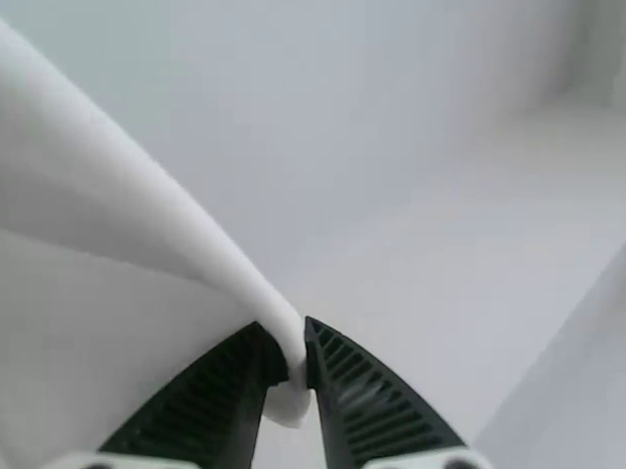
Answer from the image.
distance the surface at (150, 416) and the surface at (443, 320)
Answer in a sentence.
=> Going straight from the surface at (150, 416) to the surface at (443, 320) covers 45.1 centimeters.
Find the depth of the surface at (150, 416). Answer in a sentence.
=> The surface at (150, 416) sits 8.6 centimeters from the camera.
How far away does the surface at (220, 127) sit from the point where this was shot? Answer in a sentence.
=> The surface at (220, 127) has a depth from the camera of 38.5 centimeters.
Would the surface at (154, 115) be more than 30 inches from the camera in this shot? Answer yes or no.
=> no
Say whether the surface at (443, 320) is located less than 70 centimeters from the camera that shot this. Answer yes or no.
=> yes
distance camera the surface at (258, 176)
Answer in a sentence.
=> The surface at (258, 176) is at a depth of 43.7 centimeters.
